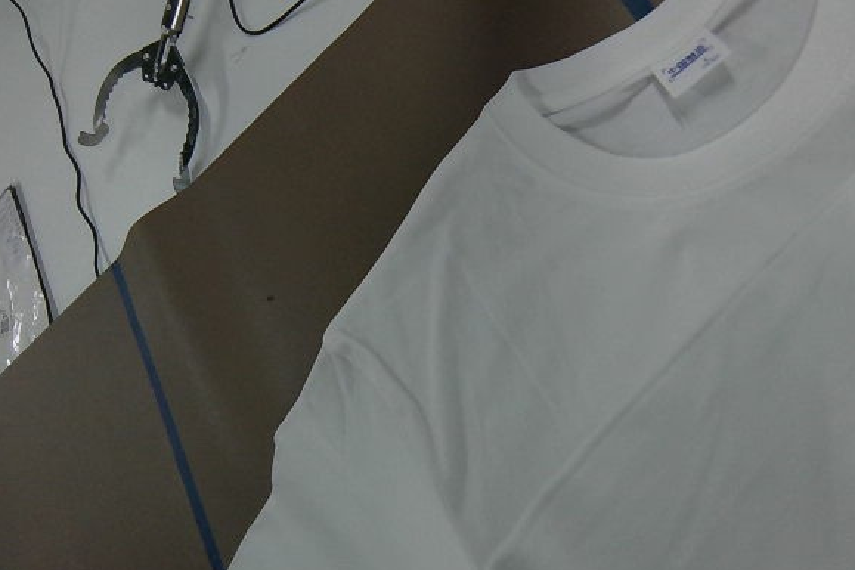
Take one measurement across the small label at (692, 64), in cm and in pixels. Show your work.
Physical size ≈ 1.8 cm
Edges: (680, 47), (702, 77)
Size in the image = √((702 - 680)² + (77 - 47)²) = 37 px
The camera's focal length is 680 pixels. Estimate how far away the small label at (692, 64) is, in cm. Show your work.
Depth = focal length · physical size / size in the image = 680 · 1.8 / 37 = 33.1 cm
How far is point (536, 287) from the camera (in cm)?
35.1
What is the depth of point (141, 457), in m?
0.487
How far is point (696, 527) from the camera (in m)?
0.301
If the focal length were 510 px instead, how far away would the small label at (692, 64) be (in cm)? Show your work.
Depth = focal length · physical size / size in the image = 510 · 1.8 / 37 = 24.8 cm
